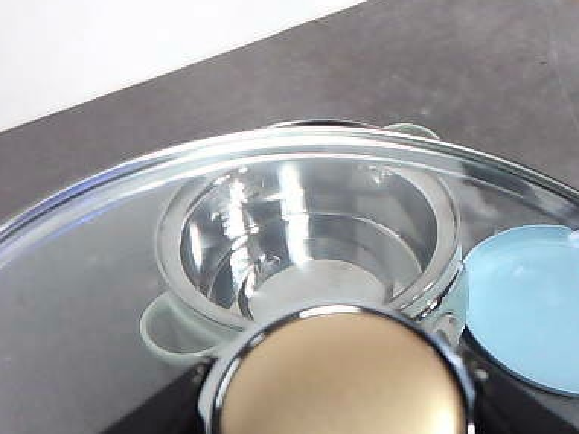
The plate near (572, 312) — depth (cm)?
59.5 centimetres
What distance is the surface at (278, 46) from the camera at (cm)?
96.9 centimetres
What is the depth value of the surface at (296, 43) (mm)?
971 millimetres
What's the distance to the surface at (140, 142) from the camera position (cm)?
84.3 centimetres
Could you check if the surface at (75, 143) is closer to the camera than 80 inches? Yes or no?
Yes
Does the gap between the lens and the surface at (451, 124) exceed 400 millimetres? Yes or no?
Yes
